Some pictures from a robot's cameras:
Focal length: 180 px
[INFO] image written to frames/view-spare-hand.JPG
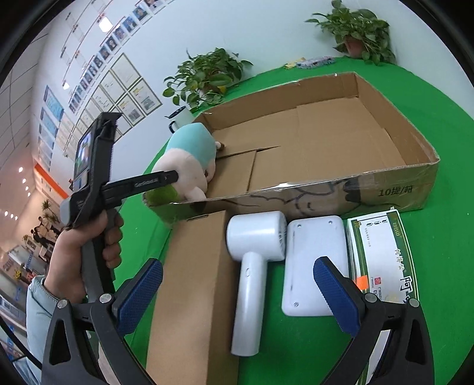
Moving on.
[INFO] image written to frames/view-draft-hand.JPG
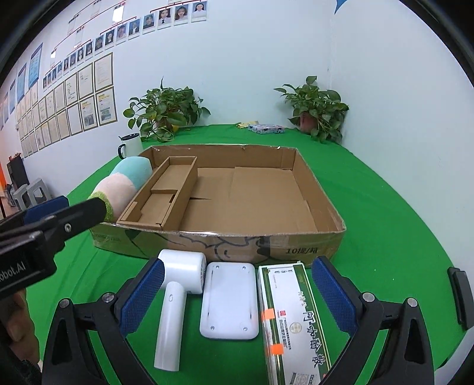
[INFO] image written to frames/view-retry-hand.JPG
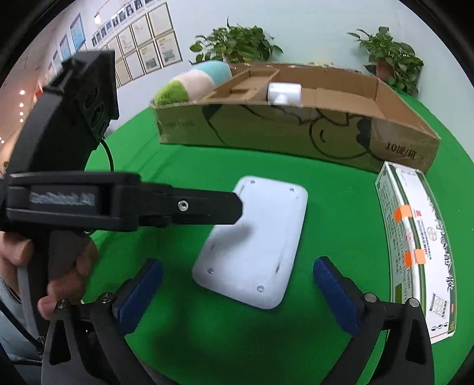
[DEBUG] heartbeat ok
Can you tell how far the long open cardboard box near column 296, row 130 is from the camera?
19.3 cm
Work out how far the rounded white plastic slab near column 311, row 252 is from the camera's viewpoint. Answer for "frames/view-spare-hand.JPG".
17.7 cm
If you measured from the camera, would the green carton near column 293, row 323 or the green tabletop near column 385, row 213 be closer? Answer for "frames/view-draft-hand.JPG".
The green carton
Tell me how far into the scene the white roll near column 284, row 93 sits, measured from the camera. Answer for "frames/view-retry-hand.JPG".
25.9 cm
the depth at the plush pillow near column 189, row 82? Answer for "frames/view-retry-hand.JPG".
23.8 cm
